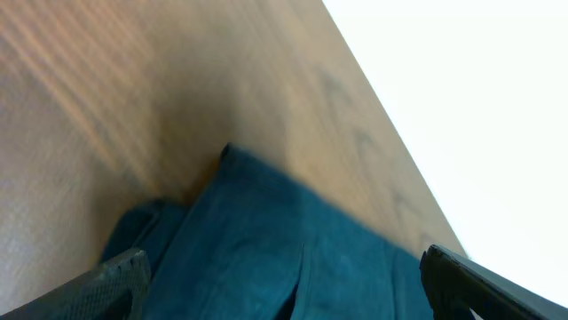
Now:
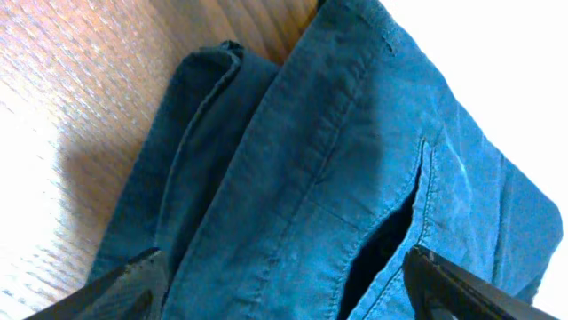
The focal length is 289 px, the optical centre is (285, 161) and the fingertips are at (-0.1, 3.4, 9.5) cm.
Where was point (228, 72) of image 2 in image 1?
[152, 221]
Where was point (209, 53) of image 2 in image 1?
[139, 210]
